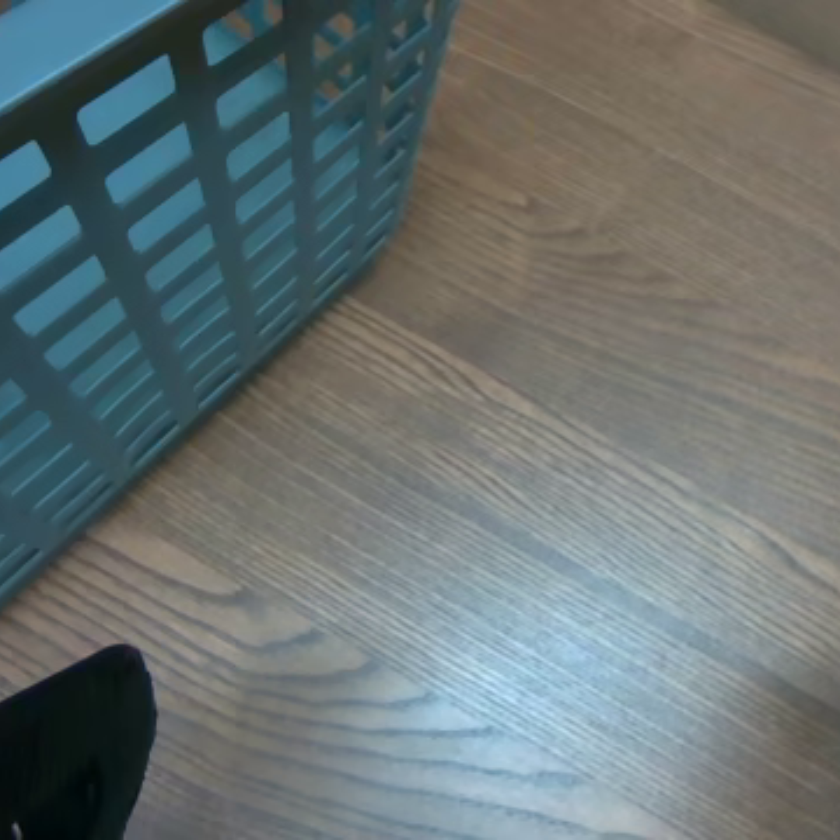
forward gap from the jaw tips along the gripper's pointing direction to the basket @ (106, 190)	5 inches
the basket in-plane fingertip correction	4 inches left, 2 inches up
